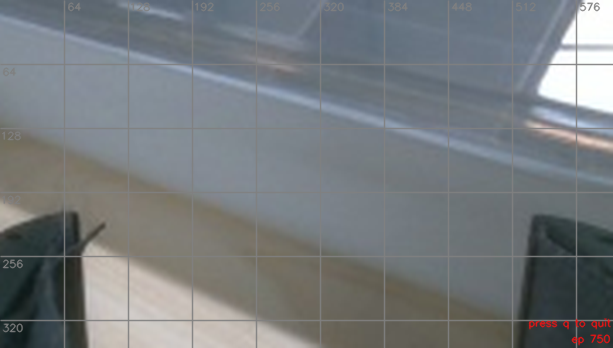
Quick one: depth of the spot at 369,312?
22.3 cm.
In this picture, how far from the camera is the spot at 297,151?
18.7 cm.
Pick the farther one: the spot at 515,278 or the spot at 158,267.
The spot at 158,267.
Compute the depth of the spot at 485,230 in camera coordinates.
17.4 cm.
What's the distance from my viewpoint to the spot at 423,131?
15.4 cm.
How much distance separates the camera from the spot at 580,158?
14.3 cm.
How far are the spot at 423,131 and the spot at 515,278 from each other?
5.4 cm.
